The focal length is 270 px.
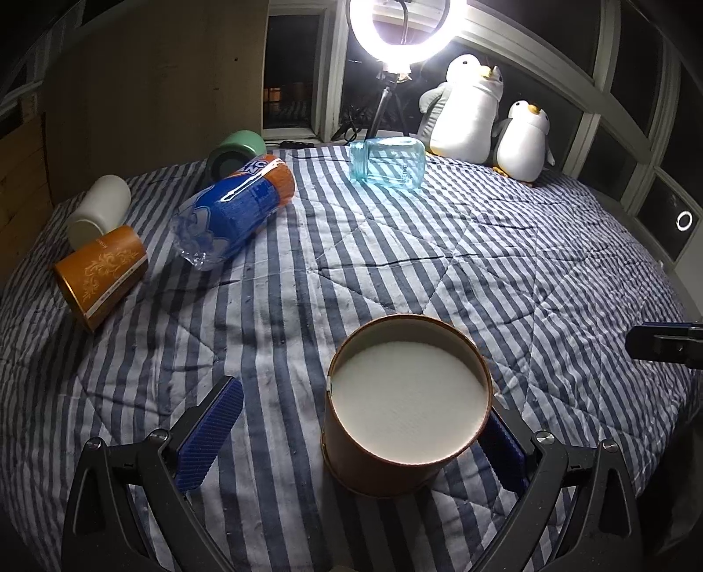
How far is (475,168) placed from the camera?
1.586 ft

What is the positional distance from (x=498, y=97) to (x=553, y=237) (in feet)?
1.205

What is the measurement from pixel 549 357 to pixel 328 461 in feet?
0.671

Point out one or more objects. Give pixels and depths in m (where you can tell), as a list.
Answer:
- clear blue jar [385,163]
- white cup [99,211]
- orange paper cup [406,408]: 0.081 m
- green cup [235,151]: 0.276 m
- blue-labelled plastic bottle [235,211]: 0.200 m

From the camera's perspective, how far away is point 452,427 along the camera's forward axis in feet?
0.251

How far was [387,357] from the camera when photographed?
0.303ft

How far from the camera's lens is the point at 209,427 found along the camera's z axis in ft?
0.262

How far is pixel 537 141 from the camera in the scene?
1.401ft

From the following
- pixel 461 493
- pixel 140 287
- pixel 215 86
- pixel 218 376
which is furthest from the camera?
pixel 215 86

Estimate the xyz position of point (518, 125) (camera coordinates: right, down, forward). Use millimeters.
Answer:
(375, -395, 433)

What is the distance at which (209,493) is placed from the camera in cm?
10.6

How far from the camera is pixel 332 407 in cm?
8.0

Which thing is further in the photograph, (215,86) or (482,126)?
(482,126)

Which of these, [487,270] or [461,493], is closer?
[461,493]

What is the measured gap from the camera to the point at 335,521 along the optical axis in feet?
0.355

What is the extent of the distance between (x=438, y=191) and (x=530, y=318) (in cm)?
23.4

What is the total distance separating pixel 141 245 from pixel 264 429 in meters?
0.190

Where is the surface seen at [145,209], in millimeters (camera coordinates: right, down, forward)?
(-295, -128, 284)
